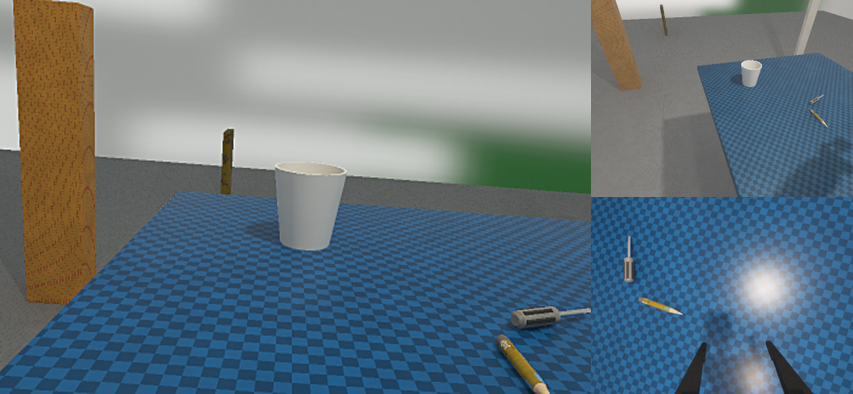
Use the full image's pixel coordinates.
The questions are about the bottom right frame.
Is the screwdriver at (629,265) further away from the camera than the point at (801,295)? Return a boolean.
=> true
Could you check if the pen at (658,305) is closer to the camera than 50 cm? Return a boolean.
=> true
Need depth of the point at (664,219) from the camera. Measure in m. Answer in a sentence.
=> Looking through the camera, the point at (664,219) is about 0.284 m away.
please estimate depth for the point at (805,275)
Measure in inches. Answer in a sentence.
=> The point at (805,275) has a depth from the camera of 9.3 in.
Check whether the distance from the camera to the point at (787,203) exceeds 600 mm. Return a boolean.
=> false
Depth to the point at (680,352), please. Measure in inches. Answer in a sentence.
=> The estimated depth of the point at (680,352) from the camera is 10.4 in.
